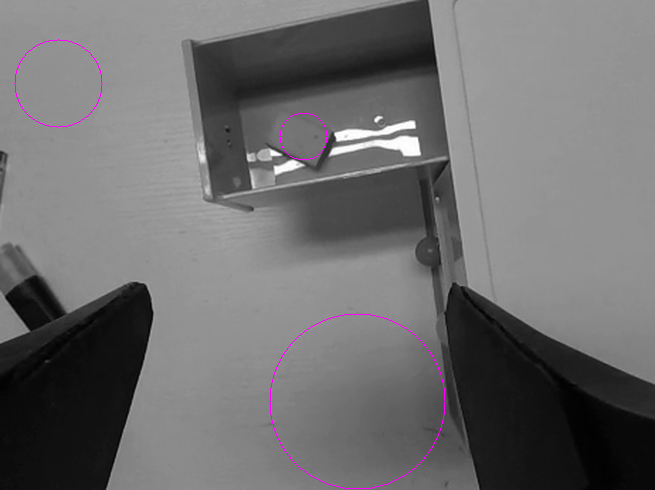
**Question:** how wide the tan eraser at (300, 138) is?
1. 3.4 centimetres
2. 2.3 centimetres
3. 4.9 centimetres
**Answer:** 2

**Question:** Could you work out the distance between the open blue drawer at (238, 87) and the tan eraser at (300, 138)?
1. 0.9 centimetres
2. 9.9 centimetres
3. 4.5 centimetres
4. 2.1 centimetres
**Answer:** 3

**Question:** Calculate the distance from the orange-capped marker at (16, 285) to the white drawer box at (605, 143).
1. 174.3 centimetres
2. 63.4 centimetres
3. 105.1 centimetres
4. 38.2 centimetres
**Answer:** 4

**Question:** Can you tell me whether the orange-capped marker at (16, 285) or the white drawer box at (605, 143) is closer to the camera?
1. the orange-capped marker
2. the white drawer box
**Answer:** 2

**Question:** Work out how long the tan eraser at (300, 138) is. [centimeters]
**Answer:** 3.4 centimetres.

